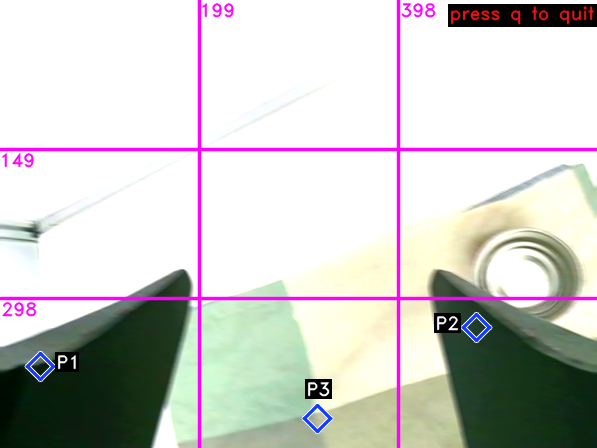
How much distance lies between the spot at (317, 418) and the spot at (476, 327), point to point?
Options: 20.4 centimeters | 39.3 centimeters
39.3 centimeters
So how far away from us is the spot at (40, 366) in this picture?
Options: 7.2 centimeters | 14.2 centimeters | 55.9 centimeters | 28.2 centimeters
7.2 centimeters
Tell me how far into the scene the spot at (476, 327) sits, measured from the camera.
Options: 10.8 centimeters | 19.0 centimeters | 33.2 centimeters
10.8 centimeters
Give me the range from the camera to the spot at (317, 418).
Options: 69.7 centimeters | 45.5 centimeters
45.5 centimeters
